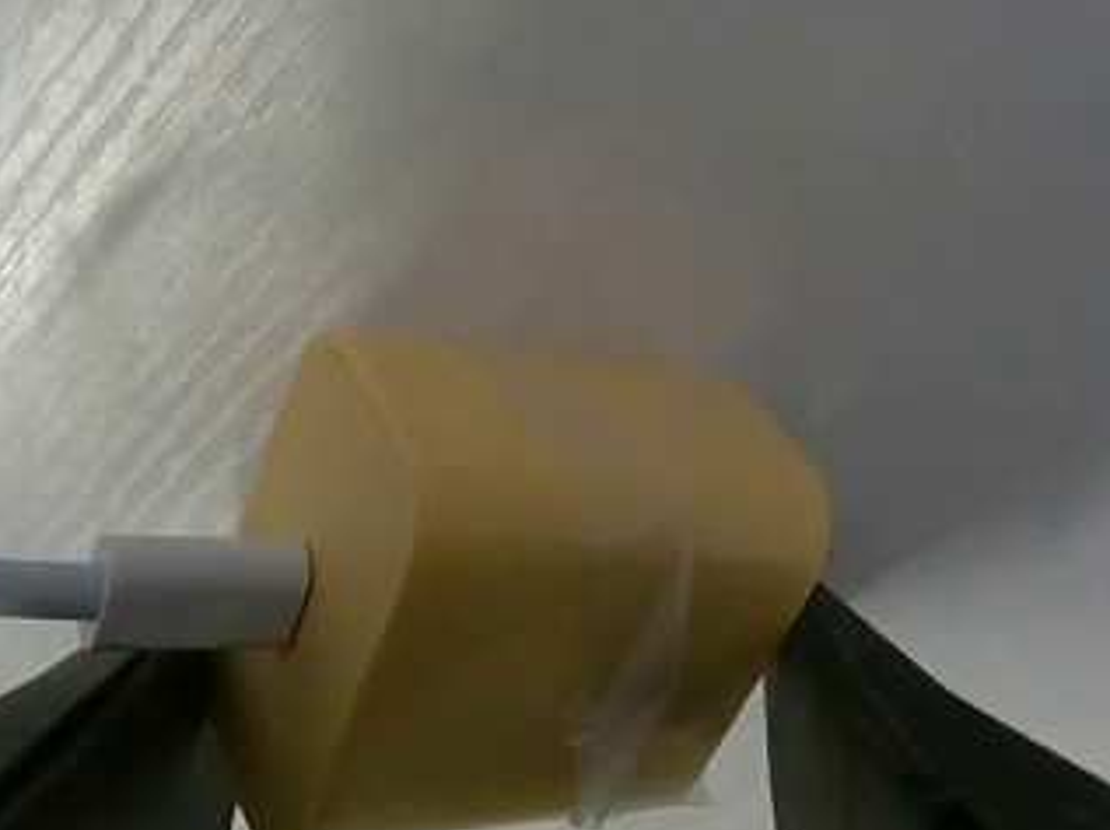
Input: What would you say the width of the brown adapter at <569, 551> is? Use a full sentence.
Output: A grasp on the brown adapter at <569, 551> requires a jaw opening of about 4.2 cm.
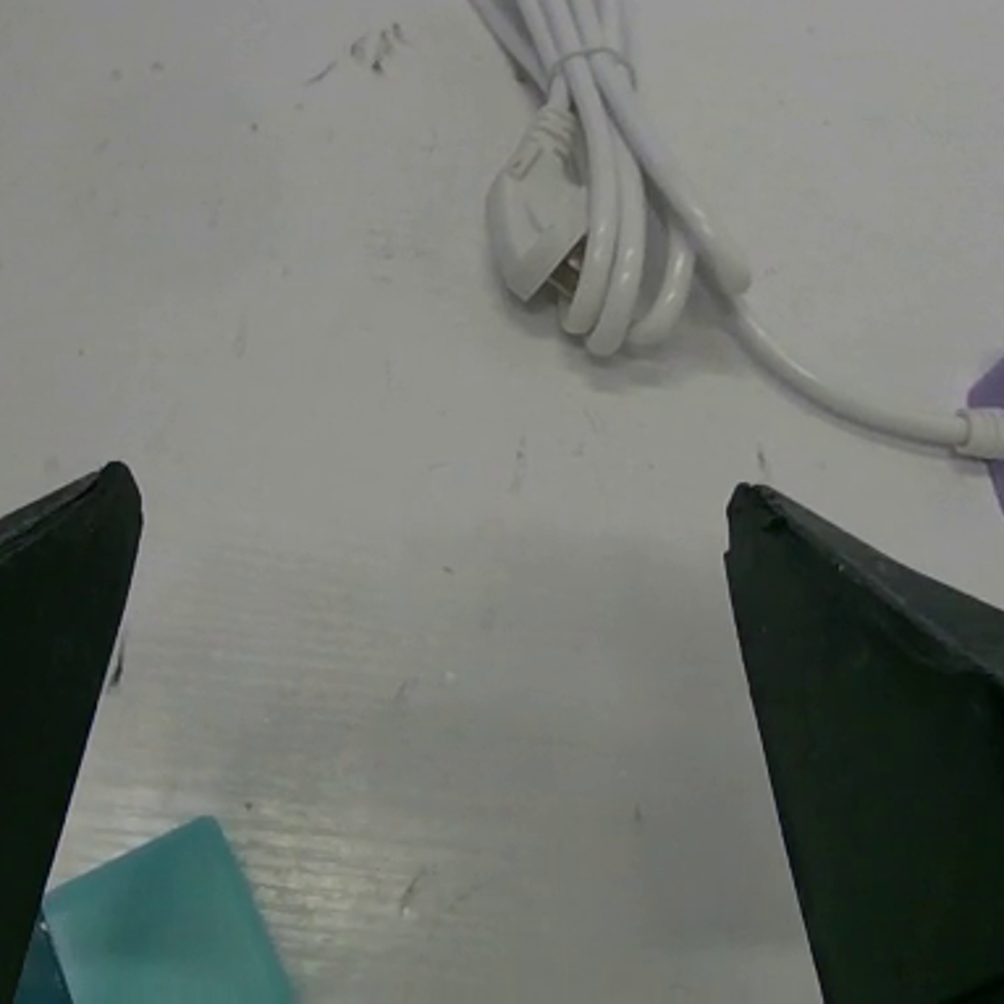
Input: What would you say the width of the plug at <536, 203> is? Use a full sentence.
Output: A grasp on the plug at <536, 203> requires a jaw opening of about 2.8 cm.
